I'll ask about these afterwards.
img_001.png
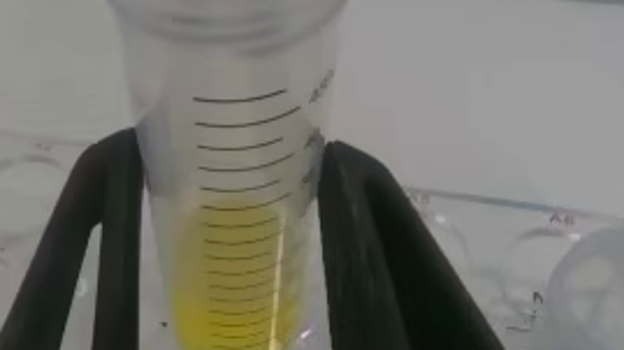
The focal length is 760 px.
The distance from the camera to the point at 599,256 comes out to 6.0 inches.
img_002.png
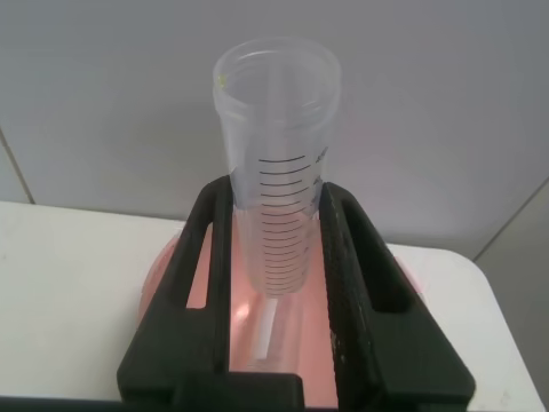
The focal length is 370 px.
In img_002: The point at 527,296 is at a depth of 15.3 inches.
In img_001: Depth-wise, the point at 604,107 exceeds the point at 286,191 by 8.4 inches.
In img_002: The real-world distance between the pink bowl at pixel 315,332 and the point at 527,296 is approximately 10.7 inches.
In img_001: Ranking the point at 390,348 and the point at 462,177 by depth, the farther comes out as the point at 462,177.
